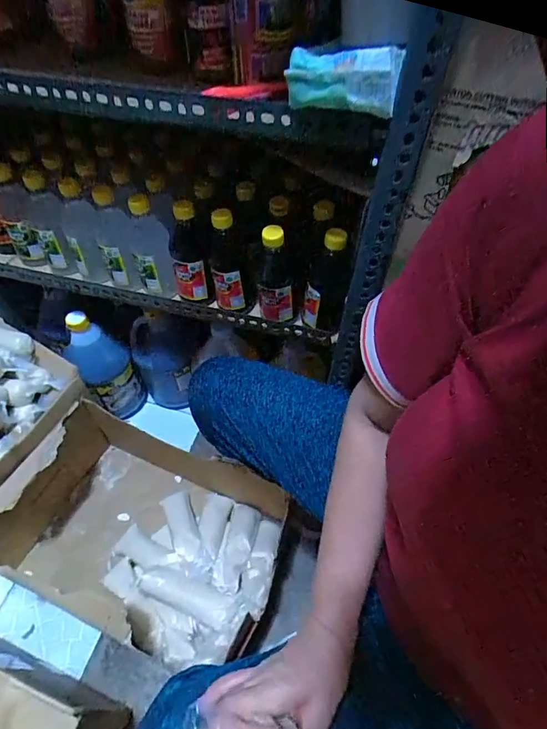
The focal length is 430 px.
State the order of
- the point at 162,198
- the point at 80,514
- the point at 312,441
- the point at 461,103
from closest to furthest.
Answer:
the point at 461,103 < the point at 312,441 < the point at 162,198 < the point at 80,514

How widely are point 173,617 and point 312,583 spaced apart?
0.836 feet

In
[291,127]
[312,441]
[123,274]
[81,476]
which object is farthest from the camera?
[81,476]

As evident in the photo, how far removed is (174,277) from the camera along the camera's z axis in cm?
67.3

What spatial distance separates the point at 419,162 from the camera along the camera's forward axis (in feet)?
1.42

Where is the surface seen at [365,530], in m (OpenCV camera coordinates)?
(0.086, 0.153, 0.402)

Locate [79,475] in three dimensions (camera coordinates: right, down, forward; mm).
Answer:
(-425, 244, 951)

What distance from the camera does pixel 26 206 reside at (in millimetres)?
712

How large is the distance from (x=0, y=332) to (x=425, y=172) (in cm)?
82.4

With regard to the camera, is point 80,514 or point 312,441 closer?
point 312,441

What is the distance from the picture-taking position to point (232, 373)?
58.5 centimetres

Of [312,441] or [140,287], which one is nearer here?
[312,441]

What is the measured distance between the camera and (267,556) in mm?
717

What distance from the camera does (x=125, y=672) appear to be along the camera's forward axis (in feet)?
2.41

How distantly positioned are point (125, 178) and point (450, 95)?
500mm

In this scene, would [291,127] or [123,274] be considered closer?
[291,127]

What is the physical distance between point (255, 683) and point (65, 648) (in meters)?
0.57

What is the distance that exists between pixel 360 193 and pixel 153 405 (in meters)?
0.73

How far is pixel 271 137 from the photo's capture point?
1.502 ft

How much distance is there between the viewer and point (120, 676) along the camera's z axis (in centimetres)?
73.1

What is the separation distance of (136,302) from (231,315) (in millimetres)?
167

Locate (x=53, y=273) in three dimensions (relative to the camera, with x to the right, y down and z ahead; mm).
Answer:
(-388, -161, 766)

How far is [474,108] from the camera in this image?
393 mm
